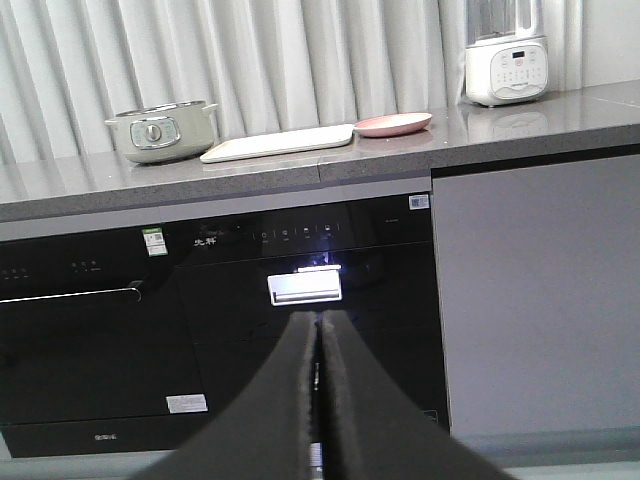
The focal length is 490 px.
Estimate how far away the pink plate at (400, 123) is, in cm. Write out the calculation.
Physical size ≈ 18.4 cm
Opposite edges: (354, 130), (430, 119)
Size in the image = √((430 − 354)² + (130 − 119)²) = 77 px
Distance from the camera = focal length × physical size / size in the image = 490 × 18.4 / 77 = 117.1 cm
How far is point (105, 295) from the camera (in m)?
1.158
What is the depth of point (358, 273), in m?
1.103
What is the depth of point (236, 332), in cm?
120.5
